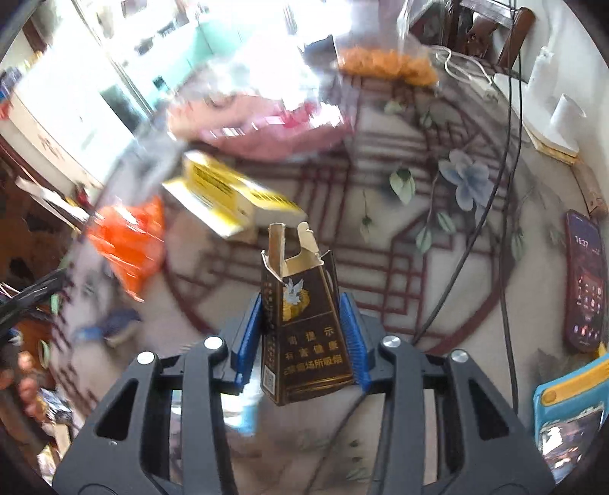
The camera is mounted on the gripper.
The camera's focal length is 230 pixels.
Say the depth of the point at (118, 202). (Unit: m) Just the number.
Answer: 0.290
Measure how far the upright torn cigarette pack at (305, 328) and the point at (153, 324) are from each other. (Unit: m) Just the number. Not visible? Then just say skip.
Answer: 0.181
